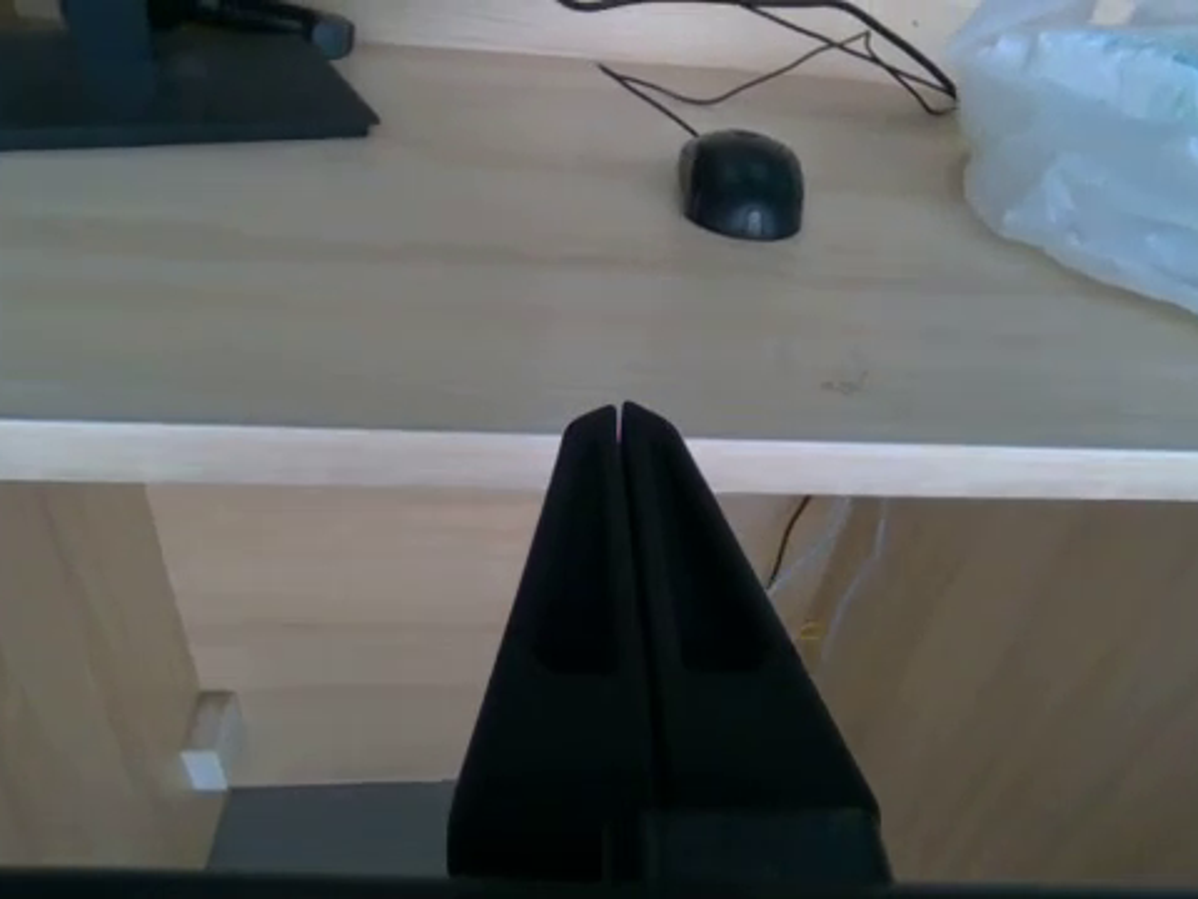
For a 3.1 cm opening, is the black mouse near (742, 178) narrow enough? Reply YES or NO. NO
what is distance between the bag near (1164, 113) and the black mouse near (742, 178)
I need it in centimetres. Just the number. 16.8
